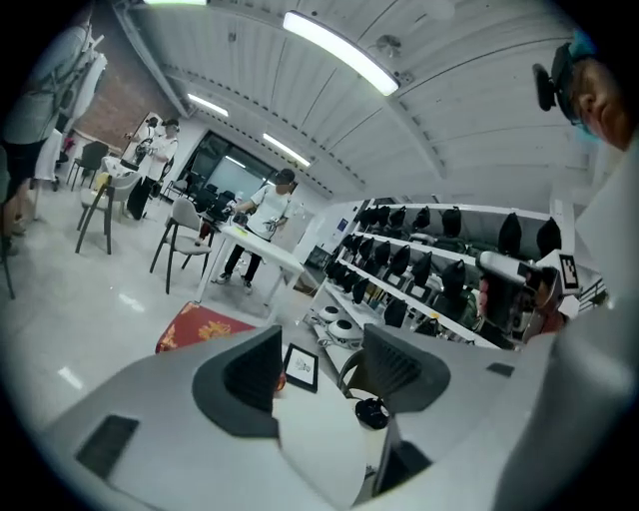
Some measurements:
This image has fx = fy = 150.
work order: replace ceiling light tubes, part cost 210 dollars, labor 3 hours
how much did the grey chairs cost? i can't tell the price of the chairs from a photo.
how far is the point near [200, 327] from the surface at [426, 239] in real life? 5.6ft
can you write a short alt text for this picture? a fisheye view of a bright room with people standing around, chairs, and shelves full of dark items.
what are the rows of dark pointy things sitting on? on the white shelves
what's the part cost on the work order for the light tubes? the part cost is listed as 210 dollars.
